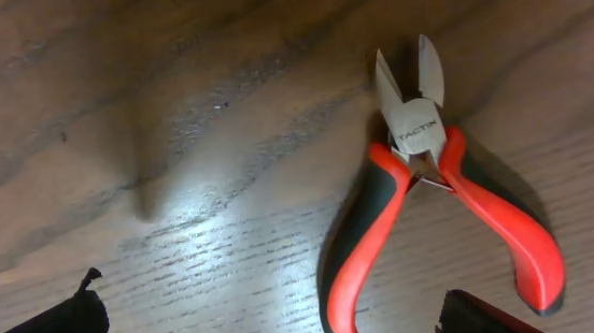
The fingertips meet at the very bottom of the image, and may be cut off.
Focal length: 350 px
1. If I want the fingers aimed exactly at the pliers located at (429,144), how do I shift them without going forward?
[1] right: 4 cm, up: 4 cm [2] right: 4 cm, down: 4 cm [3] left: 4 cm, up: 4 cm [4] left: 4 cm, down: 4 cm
[1]
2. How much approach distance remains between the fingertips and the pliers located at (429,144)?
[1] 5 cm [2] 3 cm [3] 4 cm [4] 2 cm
[4]
